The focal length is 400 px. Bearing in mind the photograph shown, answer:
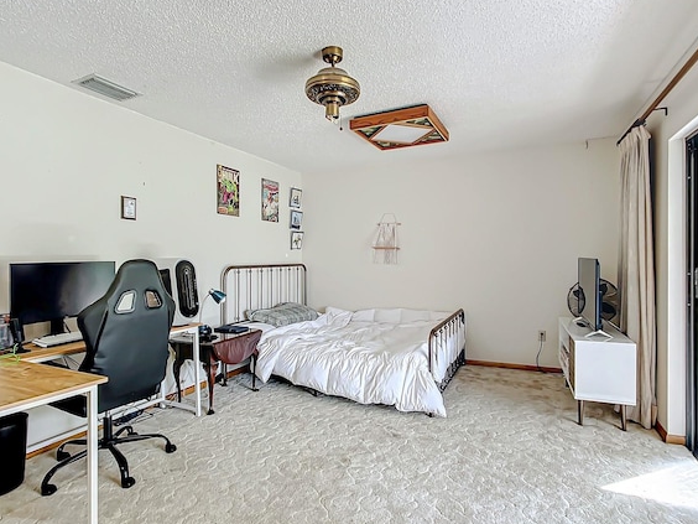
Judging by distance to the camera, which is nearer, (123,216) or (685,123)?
(685,123)

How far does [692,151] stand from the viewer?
2.46 metres

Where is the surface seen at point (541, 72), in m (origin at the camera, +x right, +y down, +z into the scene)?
(1.22, -1.20, 2.48)

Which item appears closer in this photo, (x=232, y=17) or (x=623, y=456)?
(x=232, y=17)

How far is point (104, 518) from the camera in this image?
6.27ft

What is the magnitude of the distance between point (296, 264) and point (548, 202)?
314 cm

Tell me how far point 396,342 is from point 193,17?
115 inches

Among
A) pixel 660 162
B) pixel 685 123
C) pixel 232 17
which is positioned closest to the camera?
pixel 232 17

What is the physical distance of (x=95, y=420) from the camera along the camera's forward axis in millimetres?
1722

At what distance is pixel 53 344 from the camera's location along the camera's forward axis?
2326 mm

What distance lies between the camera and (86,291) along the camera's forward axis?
2.63 m

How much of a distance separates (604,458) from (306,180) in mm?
4419

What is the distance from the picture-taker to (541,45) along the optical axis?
2161 millimetres

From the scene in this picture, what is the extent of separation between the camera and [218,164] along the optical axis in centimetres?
403

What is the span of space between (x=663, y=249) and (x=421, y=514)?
2.31 metres

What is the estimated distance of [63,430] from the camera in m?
2.75

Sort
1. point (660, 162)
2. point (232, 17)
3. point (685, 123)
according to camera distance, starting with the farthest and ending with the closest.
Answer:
point (660, 162), point (685, 123), point (232, 17)

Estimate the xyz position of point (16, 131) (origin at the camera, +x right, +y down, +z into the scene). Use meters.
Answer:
(-2.07, -0.81, 2.50)

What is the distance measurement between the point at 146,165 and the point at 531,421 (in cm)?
367

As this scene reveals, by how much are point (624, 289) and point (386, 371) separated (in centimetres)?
210

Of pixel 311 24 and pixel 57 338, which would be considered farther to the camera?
pixel 57 338

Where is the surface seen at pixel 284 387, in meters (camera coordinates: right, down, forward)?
(-0.62, 1.19, 3.78)

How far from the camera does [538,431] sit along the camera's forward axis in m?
2.78
